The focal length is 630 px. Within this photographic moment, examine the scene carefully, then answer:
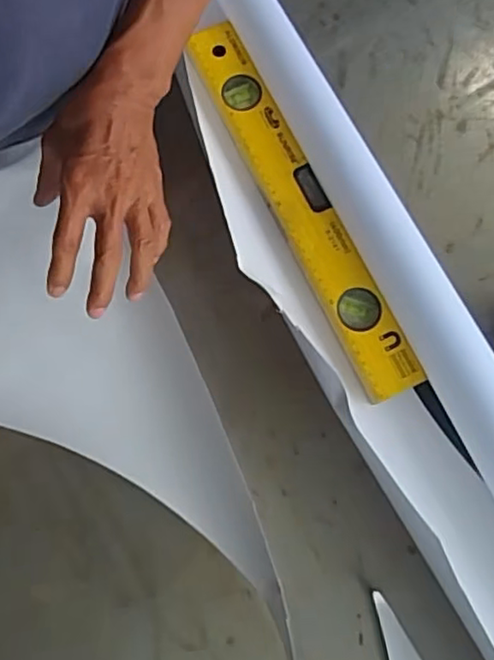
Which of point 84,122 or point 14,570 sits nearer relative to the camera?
point 84,122

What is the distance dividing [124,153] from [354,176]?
0.21 m

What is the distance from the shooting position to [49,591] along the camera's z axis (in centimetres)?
53.6

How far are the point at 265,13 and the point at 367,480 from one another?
0.44 metres

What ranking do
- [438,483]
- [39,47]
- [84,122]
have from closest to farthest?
[39,47]
[84,122]
[438,483]

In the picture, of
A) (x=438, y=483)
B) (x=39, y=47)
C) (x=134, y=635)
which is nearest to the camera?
(x=39, y=47)

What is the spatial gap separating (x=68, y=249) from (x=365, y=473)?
0.30 m

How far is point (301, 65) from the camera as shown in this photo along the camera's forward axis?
22.81 inches

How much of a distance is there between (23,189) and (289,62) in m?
0.28

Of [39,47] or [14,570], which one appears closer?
[39,47]

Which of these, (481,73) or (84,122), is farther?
(481,73)

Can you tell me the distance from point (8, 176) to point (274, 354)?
0.29 meters

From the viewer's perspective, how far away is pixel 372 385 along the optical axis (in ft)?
1.81

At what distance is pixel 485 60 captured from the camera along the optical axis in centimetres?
61.7

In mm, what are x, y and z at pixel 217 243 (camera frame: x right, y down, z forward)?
(-28, -83, 587)

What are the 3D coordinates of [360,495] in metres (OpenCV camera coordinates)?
(0.093, 0.132, 0.546)

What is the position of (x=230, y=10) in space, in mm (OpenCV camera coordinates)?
(-16, -315, 590)

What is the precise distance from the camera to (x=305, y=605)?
0.54m

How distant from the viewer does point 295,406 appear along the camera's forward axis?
571 millimetres

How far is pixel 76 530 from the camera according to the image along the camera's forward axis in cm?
54.3

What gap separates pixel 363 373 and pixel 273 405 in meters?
0.08

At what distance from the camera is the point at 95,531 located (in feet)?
1.78

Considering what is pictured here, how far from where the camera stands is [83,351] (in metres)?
0.55
